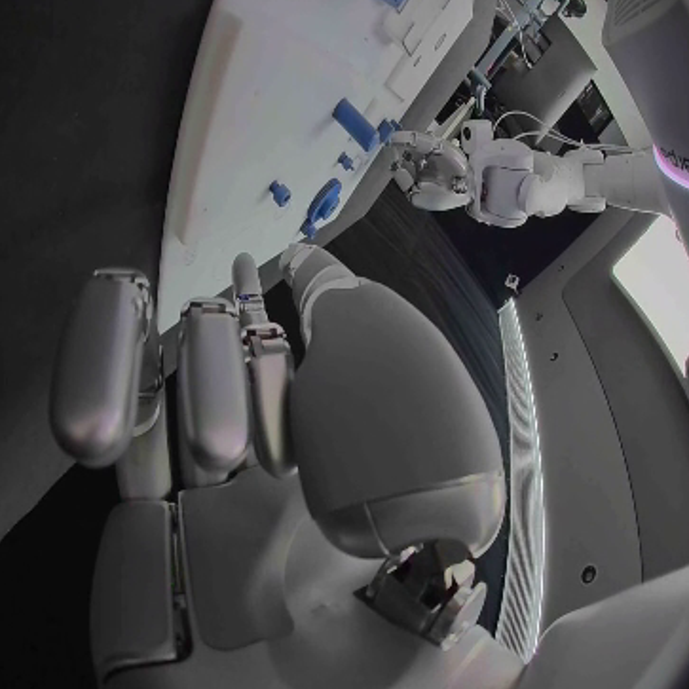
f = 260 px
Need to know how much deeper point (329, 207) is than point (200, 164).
0.229 metres
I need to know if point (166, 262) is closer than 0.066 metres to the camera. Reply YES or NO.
NO
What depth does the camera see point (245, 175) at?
0.131 metres
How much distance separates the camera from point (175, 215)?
0.114 metres
